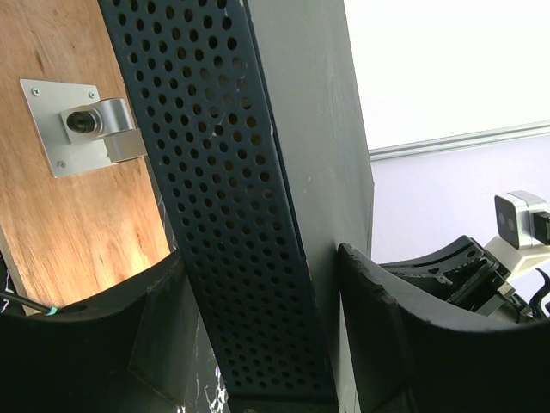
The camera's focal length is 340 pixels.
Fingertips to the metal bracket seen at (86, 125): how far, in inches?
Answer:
11.8 inches
